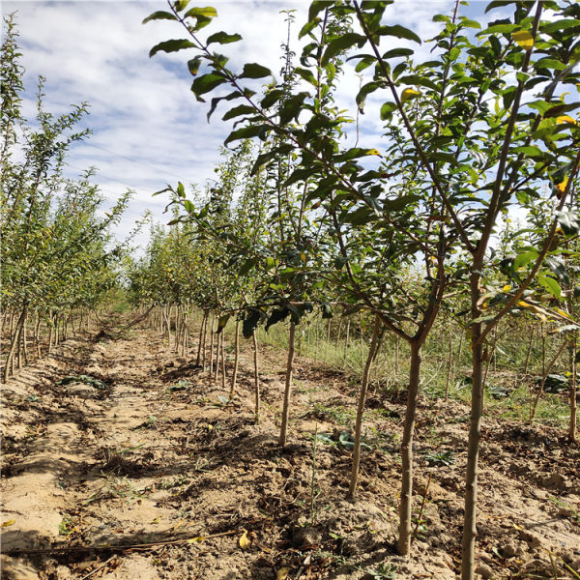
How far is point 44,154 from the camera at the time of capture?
5797mm

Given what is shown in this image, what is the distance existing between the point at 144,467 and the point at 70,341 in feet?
37.8

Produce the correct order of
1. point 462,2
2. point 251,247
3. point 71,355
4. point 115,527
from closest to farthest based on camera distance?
1. point 462,2
2. point 251,247
3. point 115,527
4. point 71,355

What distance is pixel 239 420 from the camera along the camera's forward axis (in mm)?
5820

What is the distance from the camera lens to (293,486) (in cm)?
387

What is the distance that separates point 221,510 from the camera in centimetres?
358

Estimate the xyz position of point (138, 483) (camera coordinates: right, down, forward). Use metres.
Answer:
(-1.61, 2.07, 4.20)

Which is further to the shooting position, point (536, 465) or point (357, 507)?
point (536, 465)

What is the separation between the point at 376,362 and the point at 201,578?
6.76 m

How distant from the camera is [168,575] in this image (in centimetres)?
277

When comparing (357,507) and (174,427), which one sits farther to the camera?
(174,427)

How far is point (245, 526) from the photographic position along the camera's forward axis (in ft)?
10.9

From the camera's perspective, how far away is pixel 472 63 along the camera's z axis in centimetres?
220

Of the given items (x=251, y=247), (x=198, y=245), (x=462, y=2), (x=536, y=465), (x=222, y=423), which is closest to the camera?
(x=462, y=2)

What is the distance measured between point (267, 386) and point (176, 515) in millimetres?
5037

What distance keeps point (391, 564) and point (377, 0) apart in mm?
3149

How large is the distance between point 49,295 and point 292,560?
6.23m

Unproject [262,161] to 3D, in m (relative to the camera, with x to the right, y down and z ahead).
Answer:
(-0.09, -0.43, 1.32)

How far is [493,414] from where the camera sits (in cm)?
695

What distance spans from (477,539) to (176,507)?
2.67 meters

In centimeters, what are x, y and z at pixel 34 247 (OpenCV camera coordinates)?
(-365, -60, 562)

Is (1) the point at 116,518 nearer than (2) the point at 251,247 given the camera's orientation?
No

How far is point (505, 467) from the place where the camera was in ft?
15.5
